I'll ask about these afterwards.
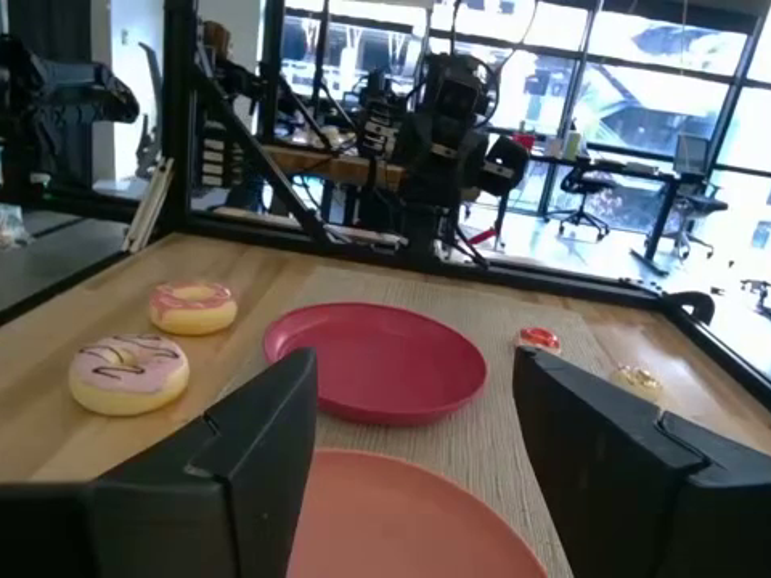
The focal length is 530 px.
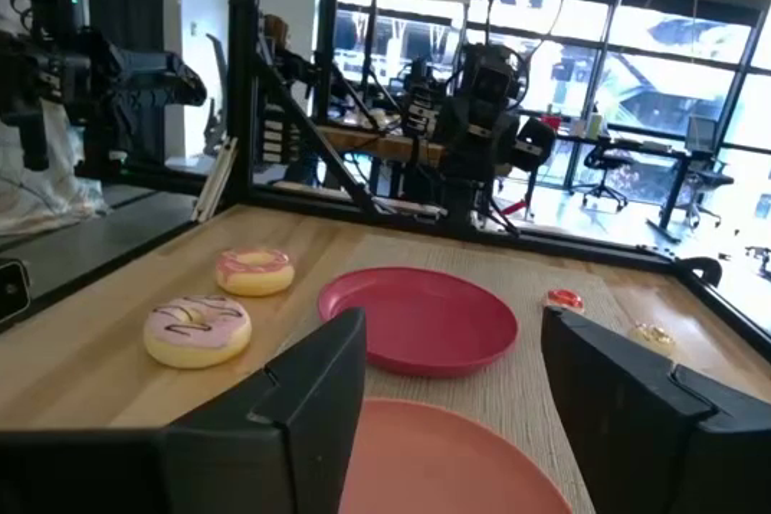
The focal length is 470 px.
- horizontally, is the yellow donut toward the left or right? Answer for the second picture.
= left
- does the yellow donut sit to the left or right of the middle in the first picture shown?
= left
